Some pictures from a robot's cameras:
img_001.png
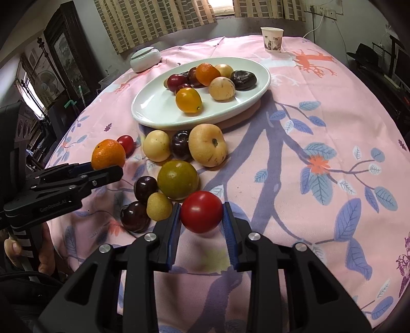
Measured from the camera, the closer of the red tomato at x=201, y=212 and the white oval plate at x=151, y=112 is the red tomato.
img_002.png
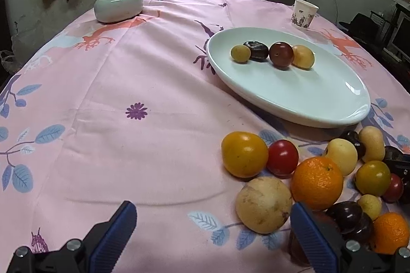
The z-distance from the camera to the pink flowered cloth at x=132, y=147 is 0.19 metres.
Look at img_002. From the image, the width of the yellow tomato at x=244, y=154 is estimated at 0.04 metres.
